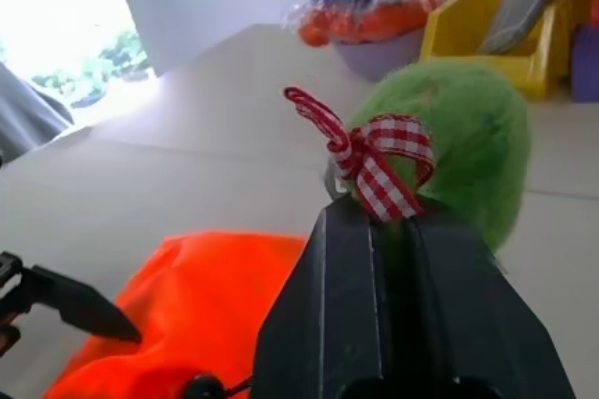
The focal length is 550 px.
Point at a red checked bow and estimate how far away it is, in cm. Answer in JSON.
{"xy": [358, 150], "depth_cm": 8.9}
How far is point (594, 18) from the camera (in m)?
0.39
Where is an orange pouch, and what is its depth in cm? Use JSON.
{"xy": [200, 298], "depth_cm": 29.9}
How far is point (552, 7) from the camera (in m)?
0.45
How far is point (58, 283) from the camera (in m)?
0.28
